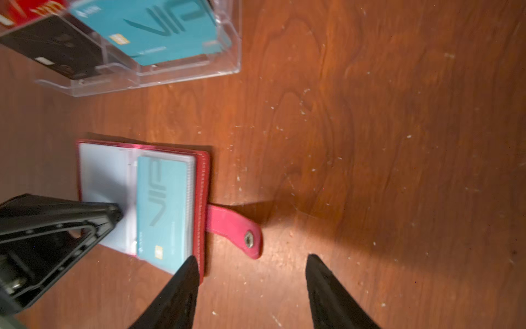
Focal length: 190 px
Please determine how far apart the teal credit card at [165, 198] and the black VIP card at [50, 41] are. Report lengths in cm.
14.4 centimetres
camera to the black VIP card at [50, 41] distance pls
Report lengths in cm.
14.3 centimetres
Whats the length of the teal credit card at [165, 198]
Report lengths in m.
0.089 metres
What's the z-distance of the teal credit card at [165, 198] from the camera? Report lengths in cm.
15.3 centimetres
